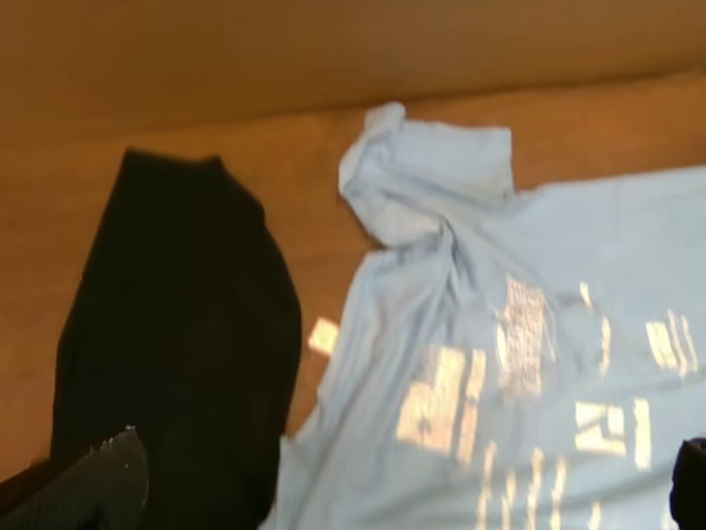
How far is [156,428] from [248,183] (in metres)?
0.252

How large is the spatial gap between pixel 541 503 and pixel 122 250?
46.0cm

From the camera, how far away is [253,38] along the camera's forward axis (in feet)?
1.662

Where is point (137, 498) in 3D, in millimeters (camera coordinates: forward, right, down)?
(99, -36, 40)

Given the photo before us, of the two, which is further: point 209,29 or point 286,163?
point 286,163

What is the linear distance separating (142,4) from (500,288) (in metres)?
0.392

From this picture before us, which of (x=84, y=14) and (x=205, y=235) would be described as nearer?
(x=84, y=14)

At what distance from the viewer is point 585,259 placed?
51.7 cm

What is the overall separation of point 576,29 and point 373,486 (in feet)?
1.509

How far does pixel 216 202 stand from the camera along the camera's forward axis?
0.578m

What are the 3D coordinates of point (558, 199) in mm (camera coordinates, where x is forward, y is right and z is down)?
(539, 206, -66)

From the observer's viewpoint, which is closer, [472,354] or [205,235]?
[472,354]

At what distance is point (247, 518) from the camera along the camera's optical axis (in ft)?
1.580

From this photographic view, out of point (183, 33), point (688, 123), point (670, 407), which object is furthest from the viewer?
point (688, 123)

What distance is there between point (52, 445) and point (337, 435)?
0.256 meters

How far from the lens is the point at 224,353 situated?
528mm

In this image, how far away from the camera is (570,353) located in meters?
0.491

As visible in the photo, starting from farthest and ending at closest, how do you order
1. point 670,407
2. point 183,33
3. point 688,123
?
point 688,123 > point 183,33 > point 670,407

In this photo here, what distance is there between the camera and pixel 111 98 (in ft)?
1.907

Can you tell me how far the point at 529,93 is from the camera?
58.2 cm

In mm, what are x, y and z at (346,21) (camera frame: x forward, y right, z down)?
(491, -5, -215)

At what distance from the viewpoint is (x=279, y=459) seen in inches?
19.66

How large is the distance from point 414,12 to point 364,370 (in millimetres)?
323
